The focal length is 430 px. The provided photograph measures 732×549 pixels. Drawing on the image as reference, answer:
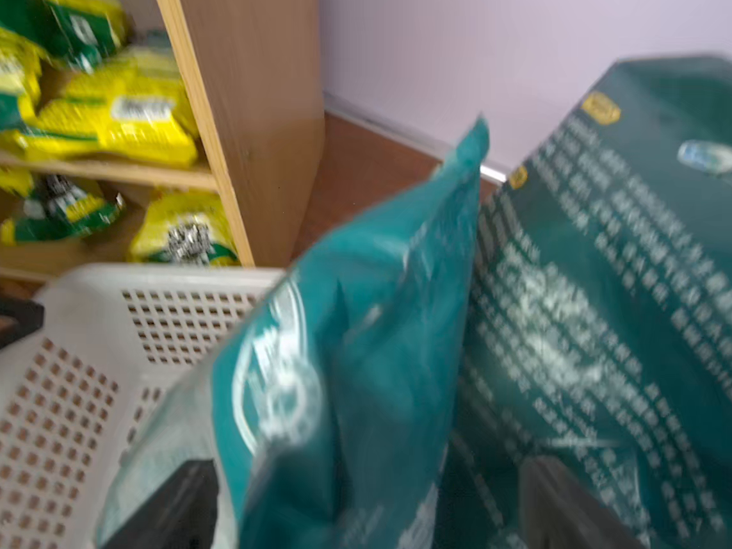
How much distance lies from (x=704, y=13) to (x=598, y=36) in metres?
0.077

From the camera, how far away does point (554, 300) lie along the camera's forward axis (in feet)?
0.586

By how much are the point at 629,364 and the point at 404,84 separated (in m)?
0.457

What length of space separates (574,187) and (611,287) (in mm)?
41

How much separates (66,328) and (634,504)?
0.350 meters

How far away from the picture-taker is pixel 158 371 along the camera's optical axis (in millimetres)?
373

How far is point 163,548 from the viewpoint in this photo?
0.071 m

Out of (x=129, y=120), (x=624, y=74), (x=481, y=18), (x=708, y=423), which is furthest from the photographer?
(x=481, y=18)

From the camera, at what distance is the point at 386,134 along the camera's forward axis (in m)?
0.592

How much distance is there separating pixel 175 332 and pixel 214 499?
0.908 ft

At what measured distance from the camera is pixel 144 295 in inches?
12.51

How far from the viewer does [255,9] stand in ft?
0.925

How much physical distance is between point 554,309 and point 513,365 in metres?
0.028

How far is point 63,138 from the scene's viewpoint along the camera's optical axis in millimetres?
272

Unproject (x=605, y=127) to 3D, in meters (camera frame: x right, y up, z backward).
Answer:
(0.101, 0.059, -0.184)

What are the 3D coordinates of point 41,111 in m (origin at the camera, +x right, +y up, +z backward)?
(-0.222, 0.104, -0.276)

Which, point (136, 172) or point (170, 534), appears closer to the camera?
point (170, 534)

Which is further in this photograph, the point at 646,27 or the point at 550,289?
the point at 646,27

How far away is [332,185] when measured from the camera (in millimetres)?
535

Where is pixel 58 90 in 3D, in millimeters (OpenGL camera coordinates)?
(-218, 122, -285)

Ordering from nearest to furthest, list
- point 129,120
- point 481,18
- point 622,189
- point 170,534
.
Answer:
1. point 170,534
2. point 622,189
3. point 129,120
4. point 481,18

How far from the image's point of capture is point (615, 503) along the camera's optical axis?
0.546 ft
